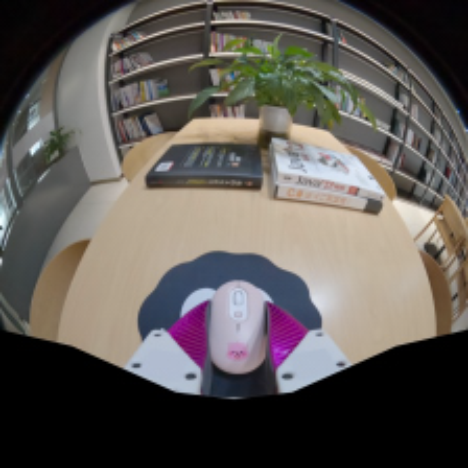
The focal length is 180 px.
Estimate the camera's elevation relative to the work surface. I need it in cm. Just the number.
21.2
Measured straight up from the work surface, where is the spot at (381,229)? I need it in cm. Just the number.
0.0
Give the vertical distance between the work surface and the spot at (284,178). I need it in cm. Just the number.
4.4
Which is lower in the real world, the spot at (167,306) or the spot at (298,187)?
spot at (167,306)
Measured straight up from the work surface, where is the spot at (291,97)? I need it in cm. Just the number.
18.3
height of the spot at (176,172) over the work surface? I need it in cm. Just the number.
3.0
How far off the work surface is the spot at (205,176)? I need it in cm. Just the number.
2.7
